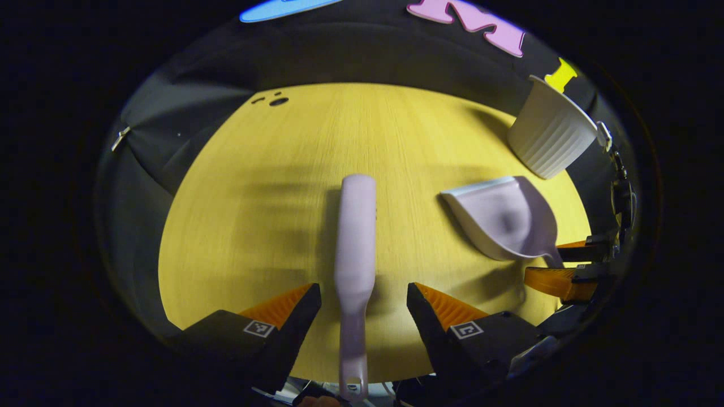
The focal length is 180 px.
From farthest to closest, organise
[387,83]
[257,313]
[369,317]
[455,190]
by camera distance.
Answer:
[387,83], [455,190], [369,317], [257,313]

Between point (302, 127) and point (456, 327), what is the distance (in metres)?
0.369

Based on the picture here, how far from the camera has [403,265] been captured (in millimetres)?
187

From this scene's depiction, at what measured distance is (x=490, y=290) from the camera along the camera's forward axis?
16.8cm

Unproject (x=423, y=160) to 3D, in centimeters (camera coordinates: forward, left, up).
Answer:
(26.4, -9.6, 8.2)

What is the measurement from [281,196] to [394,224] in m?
0.151

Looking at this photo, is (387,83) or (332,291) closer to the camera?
(332,291)

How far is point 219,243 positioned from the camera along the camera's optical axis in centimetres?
18.4

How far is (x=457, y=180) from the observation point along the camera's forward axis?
24.9 centimetres

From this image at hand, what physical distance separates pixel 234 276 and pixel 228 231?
0.227ft

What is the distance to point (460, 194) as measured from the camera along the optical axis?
0.734 feet

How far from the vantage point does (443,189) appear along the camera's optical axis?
0.785 ft

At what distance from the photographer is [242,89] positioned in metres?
0.364

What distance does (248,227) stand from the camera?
20.0cm

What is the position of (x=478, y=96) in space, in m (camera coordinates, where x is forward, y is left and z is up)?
(0.400, -0.388, 0.416)

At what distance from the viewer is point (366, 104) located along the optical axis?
0.344 m

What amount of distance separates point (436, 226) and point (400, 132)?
0.659ft

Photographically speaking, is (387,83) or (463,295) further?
(387,83)

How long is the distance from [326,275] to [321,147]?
214mm

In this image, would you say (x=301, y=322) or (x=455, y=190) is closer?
(x=301, y=322)

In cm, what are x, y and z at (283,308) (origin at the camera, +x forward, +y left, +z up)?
(9.1, 5.0, -7.4)

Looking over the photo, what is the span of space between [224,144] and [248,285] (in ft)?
1.049

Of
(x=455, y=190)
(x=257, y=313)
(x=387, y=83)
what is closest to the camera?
(x=257, y=313)
